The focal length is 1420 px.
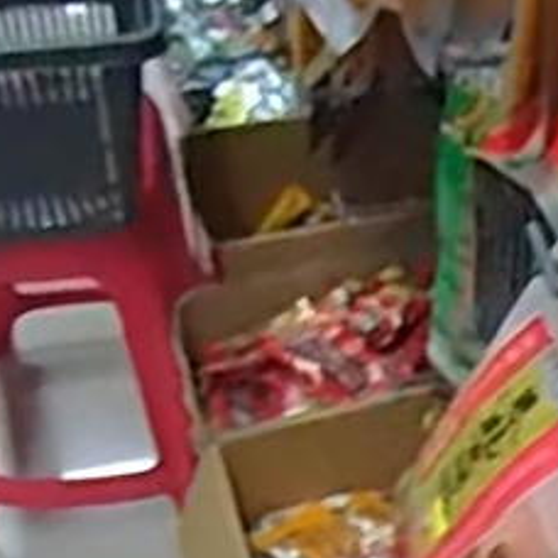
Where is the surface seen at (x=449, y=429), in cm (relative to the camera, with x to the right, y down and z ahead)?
(8.3, 7.3, 68.5)

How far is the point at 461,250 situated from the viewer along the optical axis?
83.5cm

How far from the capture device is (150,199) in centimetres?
161.9

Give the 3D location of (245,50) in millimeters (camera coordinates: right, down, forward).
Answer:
(-44, -309, 1955)

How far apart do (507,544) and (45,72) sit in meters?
0.87

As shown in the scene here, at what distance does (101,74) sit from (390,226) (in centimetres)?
41.0

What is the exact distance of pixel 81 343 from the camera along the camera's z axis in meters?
2.03

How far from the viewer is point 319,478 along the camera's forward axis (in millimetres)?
1460

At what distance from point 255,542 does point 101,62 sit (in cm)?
50.5

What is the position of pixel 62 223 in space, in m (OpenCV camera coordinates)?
(-0.219, -0.055, 1.457)

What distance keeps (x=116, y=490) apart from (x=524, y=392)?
107.4 centimetres

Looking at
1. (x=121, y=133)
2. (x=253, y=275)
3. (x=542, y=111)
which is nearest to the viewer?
(x=542, y=111)

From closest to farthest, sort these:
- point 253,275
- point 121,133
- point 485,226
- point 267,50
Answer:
1. point 485,226
2. point 121,133
3. point 253,275
4. point 267,50

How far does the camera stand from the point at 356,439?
144.6 cm

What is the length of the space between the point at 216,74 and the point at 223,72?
0.01 metres

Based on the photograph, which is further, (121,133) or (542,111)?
(121,133)

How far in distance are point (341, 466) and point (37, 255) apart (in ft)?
1.27

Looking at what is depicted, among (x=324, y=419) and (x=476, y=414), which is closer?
(x=476, y=414)

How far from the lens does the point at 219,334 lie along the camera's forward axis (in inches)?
63.13

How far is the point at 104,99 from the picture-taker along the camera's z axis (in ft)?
4.43

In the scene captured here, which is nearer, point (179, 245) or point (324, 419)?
point (324, 419)

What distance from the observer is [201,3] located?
7.092ft

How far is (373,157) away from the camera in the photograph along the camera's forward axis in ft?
5.42
